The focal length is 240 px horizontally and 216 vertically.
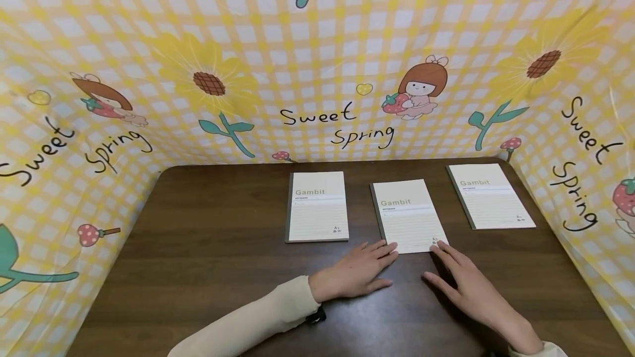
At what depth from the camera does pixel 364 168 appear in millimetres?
688

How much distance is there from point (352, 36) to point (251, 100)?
0.224 meters

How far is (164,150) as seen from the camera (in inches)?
26.07

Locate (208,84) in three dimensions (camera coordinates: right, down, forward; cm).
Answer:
(-22.1, -19.5, 45.0)

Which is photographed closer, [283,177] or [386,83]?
[386,83]

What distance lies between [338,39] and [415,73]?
6.83 inches

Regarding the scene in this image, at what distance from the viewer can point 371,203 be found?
2.014 ft

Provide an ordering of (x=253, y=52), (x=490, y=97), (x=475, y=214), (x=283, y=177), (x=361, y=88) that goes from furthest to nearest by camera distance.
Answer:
(x=283, y=177) > (x=475, y=214) > (x=490, y=97) > (x=361, y=88) > (x=253, y=52)

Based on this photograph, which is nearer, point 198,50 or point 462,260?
point 198,50

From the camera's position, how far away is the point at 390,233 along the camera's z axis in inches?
22.30

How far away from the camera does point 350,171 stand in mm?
671

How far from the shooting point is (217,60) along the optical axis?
39.7 centimetres

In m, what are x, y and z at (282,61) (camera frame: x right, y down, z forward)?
(-0.074, -0.212, 0.395)

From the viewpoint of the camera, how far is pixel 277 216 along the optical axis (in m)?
0.600

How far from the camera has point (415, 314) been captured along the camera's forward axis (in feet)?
1.530

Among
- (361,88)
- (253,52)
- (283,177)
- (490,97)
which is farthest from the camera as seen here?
(283,177)

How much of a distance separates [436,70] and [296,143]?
1.140 ft

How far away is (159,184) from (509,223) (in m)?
0.919

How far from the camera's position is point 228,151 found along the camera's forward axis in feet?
2.132

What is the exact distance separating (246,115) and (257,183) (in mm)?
227

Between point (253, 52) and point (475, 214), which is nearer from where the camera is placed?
point (253, 52)

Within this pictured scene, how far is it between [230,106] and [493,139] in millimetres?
659

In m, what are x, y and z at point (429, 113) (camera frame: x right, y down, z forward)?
(0.230, -0.164, 0.545)
